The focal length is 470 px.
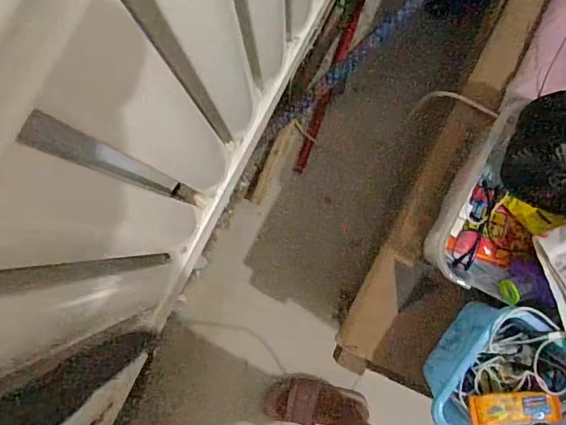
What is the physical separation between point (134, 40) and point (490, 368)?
25.01 inches

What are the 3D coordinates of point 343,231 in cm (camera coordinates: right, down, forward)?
(15.0, 4.7, 110.7)

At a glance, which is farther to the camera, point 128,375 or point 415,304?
point 128,375

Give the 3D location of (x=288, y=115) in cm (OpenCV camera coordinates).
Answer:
(2.1, -22.4, 110.9)

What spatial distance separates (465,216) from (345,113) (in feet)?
1.652

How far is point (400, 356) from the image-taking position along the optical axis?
70.6 cm

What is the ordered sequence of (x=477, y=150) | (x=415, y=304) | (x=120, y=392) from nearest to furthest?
(x=477, y=150)
(x=415, y=304)
(x=120, y=392)

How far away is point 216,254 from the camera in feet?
3.711

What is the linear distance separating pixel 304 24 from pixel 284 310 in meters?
0.647

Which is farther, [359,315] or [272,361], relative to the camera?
[272,361]

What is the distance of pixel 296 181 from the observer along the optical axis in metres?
1.132

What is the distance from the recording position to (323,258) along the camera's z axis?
44.00 inches

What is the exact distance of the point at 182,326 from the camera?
3.655 ft

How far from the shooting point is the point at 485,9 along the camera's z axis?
31.10 inches

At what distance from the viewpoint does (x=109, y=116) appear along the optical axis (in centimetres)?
32.8

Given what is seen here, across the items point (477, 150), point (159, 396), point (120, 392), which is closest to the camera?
point (477, 150)

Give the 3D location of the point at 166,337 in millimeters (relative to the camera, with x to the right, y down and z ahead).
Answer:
(-258, 290, 1116)

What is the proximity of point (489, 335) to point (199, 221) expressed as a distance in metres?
0.464

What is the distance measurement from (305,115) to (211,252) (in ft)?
1.273

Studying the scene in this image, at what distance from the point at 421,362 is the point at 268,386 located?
50.6 centimetres

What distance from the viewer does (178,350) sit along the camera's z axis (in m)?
1.117

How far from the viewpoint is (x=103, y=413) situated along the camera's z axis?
2.491ft
